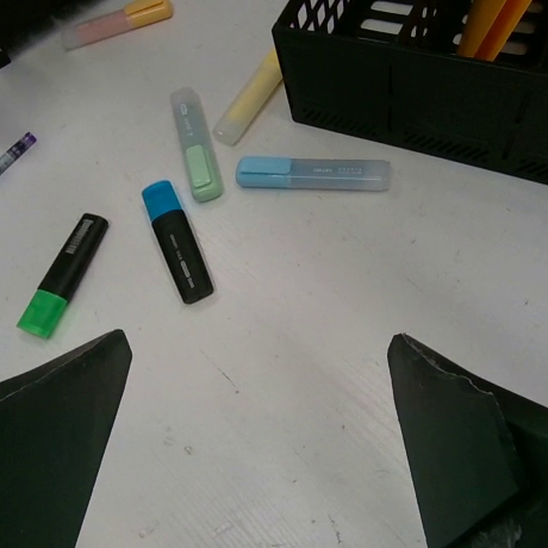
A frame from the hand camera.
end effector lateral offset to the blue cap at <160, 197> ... 8.7 cm to the left
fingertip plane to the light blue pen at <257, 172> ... 21.4 cm
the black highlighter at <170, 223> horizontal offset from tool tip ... 7.6 cm to the left
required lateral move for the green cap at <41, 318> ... left
